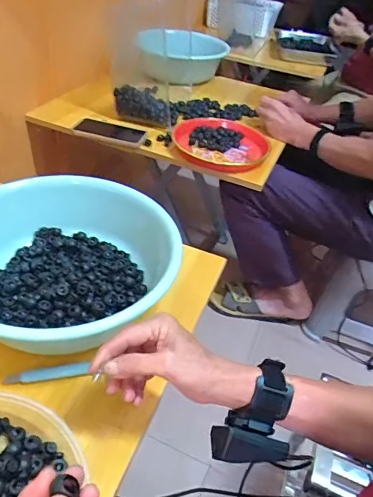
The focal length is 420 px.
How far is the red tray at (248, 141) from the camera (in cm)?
96.4
